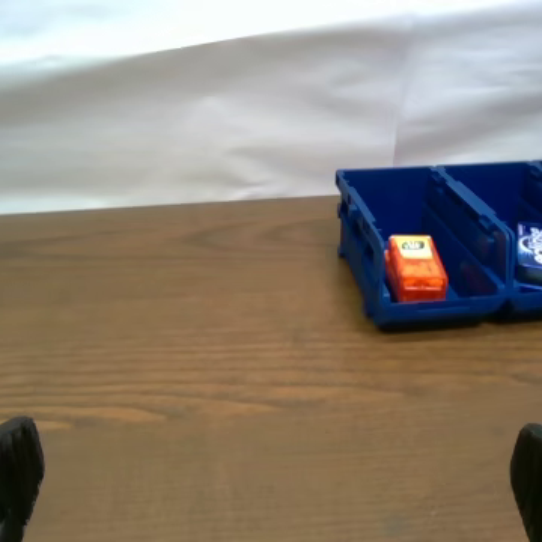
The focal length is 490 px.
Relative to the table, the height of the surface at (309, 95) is 0.127 m.
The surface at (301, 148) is 0.065 m above the table.
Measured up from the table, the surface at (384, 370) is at 0.000 m.
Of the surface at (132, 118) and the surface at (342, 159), the surface at (342, 159) is lower.
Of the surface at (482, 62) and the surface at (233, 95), the surface at (233, 95) is lower.
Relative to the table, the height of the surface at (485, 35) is 0.183 m.
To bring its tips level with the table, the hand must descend 0.170 m.
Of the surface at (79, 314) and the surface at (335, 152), the surface at (79, 314) is lower.
